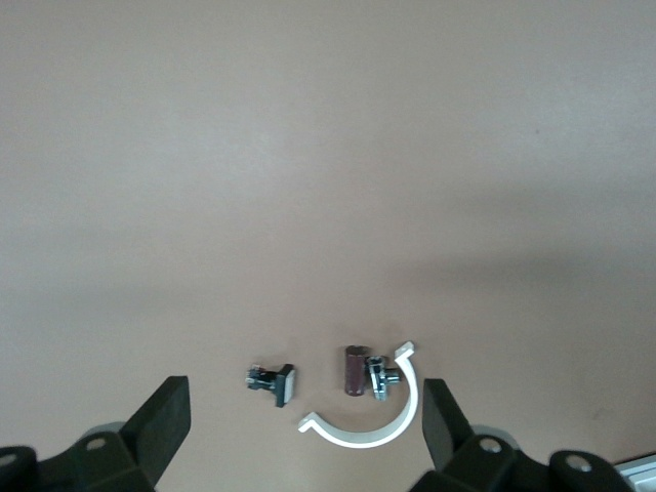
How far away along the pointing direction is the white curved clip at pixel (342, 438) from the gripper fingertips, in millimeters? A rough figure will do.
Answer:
370
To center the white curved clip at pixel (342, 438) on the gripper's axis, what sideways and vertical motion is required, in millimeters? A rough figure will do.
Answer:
26 to the right / 233 down
